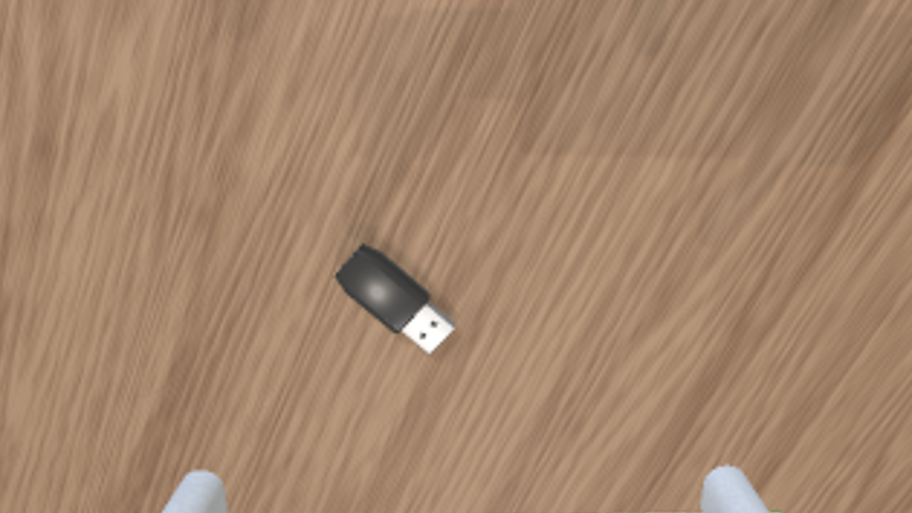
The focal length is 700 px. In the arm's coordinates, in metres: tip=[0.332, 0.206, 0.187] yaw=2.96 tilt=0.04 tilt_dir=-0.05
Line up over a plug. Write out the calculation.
Plug: at (392, 297)
Spot straight below the gripper: (475, 323)
Error right in the picture ≈ -0.026 m
Error up in the picture ≈ 0.012 m
Picture right, in the arm's axes = (cos(yaw), sin(yaw)) = (cos(2.96), sin(2.96)) = (-0.984, 0.181)
Picture up, in the arm's axes = (-sin(yaw), cos(yaw)) = (-0.181, -0.984)
Move = error right × picture right + error up × picture up = -0.026 × (-0.984, 0.181) + 0.012 × (-0.181, -0.984) = (0.023, -0.017) m
Goal = tip + move = (0.332, 0.206) + (0.023, -0.017) = (0.355, 0.189) m
Distance to move = √(0.023² + (-0.017)²) = 0.029 m
Already lined up (within 0.02 m)? 0.029 ≥ 0.02, so no
